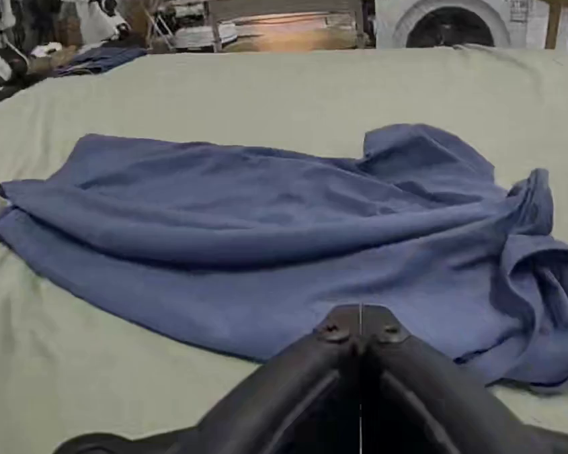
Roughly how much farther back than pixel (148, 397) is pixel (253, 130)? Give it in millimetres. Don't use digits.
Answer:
Three hundred nineteen millimetres
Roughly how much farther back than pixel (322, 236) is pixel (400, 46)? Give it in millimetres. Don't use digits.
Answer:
Nine hundred eighty-four millimetres
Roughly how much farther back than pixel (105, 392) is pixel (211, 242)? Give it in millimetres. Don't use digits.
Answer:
Seventy-two millimetres
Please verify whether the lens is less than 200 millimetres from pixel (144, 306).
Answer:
No
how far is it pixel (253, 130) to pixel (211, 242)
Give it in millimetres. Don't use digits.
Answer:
Two hundred eighty-nine millimetres
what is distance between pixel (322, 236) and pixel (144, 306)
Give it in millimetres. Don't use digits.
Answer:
One hundred fifty millimetres
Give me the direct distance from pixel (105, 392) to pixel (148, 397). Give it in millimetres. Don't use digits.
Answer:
Thirty-four millimetres
